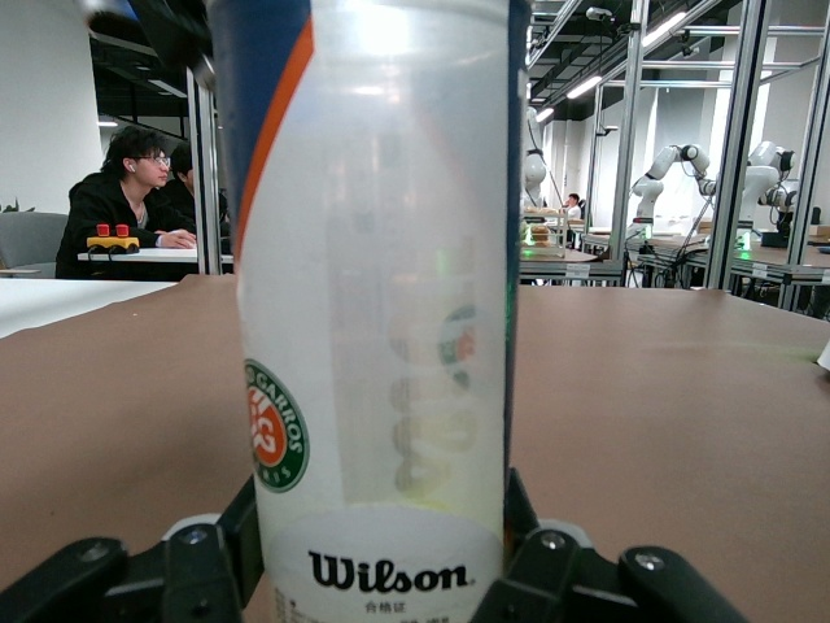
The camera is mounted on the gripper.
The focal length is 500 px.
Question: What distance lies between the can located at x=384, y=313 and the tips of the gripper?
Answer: 90 millimeters

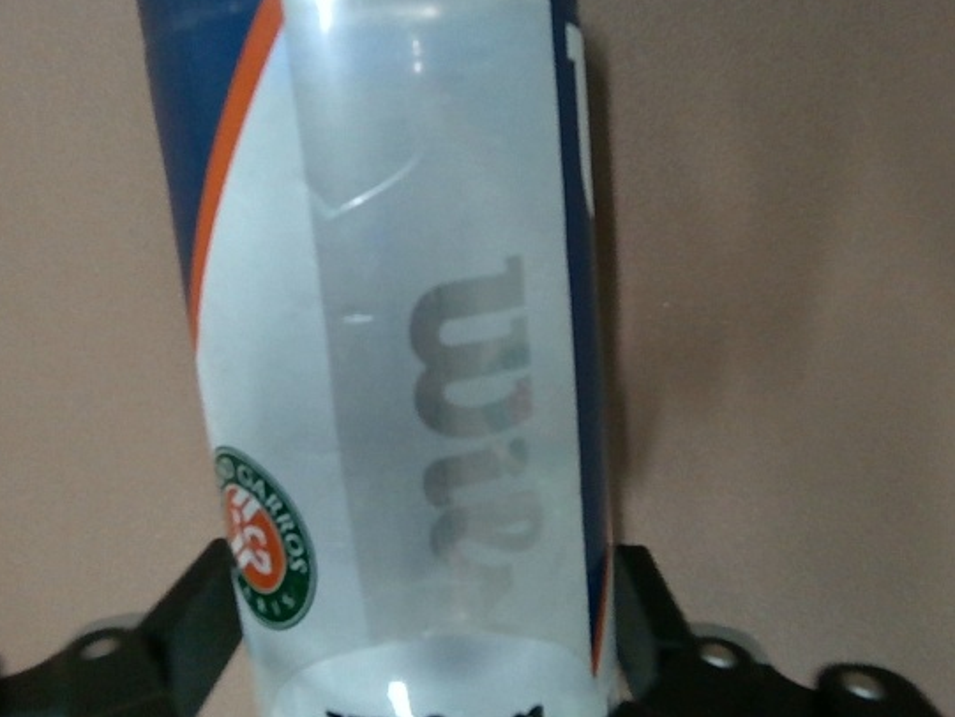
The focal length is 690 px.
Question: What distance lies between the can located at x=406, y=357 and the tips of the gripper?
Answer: 90 millimeters

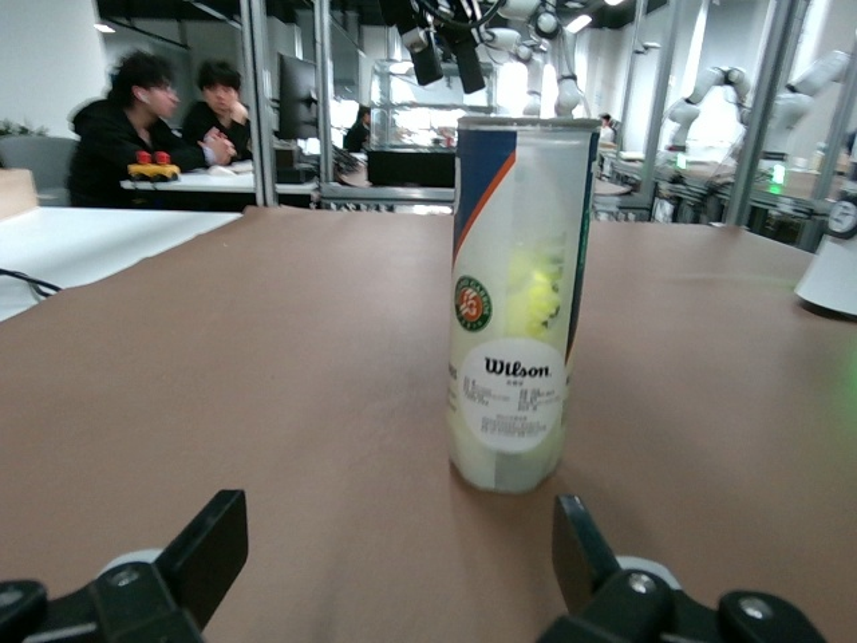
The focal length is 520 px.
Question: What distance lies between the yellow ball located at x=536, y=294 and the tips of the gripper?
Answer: 144 millimeters

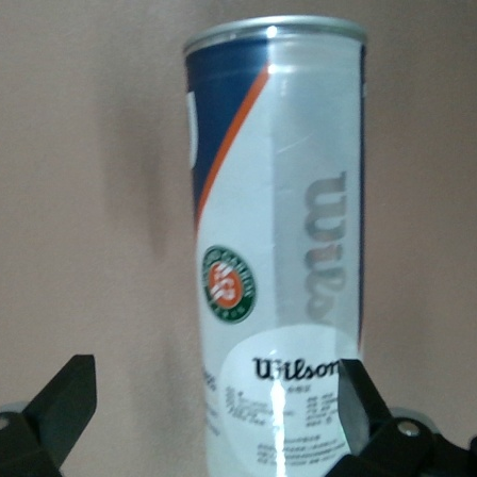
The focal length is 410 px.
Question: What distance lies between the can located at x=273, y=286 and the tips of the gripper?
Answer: 47 millimeters

